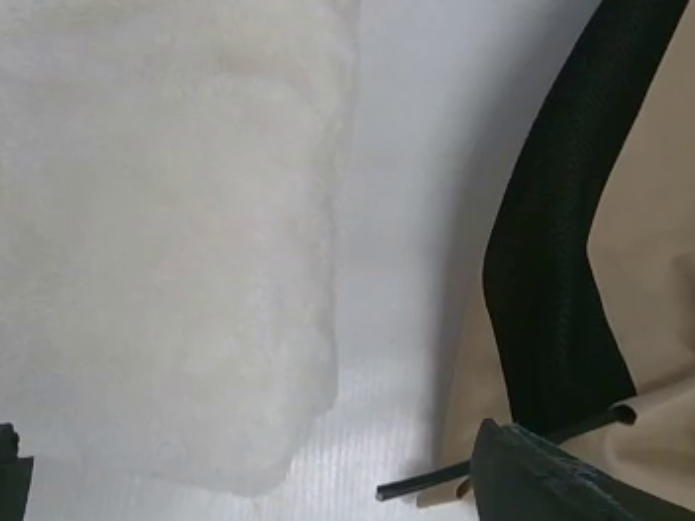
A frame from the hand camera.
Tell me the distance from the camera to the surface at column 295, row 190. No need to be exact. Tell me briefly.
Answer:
Depth: 31 centimetres.
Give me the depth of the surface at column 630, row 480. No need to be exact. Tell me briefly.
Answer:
34 centimetres, roughly.
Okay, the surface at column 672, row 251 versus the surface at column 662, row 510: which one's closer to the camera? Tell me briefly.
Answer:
The surface at column 662, row 510 is closer.
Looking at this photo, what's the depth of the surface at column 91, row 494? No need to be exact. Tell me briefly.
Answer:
It's about 37 centimetres away.
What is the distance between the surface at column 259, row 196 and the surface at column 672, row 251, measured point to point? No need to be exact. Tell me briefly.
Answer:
~27 centimetres
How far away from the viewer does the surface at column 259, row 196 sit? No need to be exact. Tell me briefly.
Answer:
Roughly 30 centimetres.
